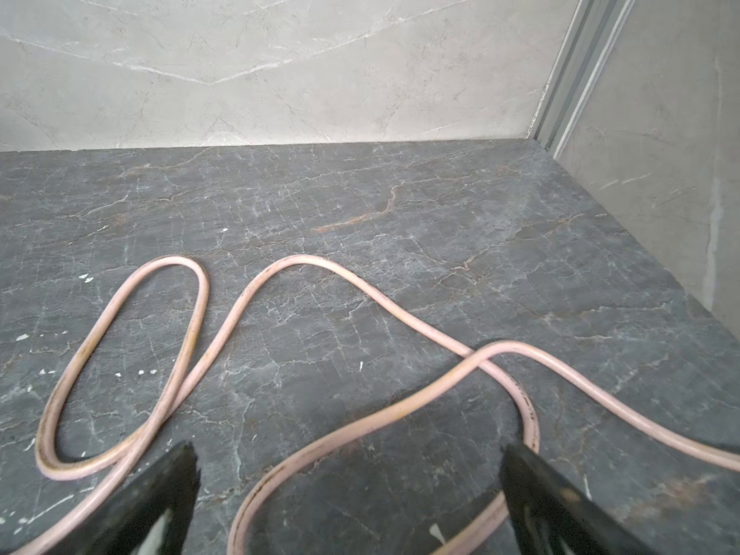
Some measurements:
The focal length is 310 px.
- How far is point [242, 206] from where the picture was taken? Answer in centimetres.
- The camera is 30.2 cm from point [242, 206].
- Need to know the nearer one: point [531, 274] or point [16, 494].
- It looks like point [16, 494] is nearer.
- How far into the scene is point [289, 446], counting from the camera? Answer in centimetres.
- Roughly 16.5 cm.
